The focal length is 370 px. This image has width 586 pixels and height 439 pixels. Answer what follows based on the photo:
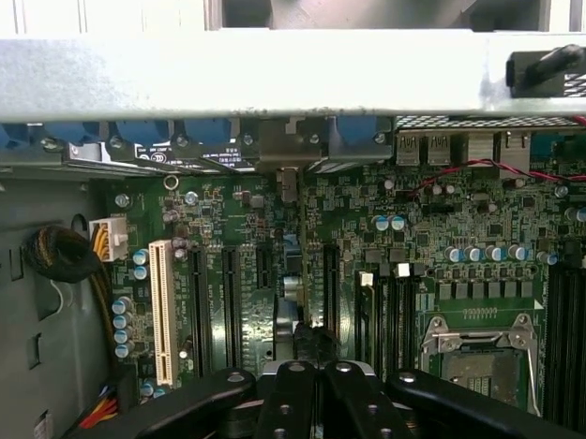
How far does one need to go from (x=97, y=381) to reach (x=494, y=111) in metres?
0.24

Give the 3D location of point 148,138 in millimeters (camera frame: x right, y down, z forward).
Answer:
(-41, -23, 105)

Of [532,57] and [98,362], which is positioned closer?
[532,57]

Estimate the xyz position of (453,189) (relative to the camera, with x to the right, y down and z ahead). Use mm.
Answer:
(94, -18, 215)

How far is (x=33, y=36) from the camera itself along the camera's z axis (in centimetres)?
7.1

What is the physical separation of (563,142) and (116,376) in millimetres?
301

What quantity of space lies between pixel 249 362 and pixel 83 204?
13.8 cm

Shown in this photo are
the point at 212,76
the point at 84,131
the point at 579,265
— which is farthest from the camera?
the point at 579,265

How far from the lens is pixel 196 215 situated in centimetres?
22.4

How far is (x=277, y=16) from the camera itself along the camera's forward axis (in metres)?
0.23

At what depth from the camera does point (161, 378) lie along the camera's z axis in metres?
0.22

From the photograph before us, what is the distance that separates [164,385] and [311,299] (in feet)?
0.34

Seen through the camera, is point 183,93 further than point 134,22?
No

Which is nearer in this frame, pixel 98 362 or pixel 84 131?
pixel 84 131

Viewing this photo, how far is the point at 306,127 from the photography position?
0.371 feet

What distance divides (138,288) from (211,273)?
0.148ft

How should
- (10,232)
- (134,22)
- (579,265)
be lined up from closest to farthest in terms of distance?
(10,232)
(579,265)
(134,22)

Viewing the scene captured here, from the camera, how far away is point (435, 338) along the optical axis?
0.23 metres

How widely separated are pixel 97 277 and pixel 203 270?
2.43 inches

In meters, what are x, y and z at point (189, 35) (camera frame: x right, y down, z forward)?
(-0.020, -0.036, 0.071)

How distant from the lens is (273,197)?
0.23m

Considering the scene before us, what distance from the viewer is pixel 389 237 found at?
8.97 inches

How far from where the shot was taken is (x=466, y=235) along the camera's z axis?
0.23 metres
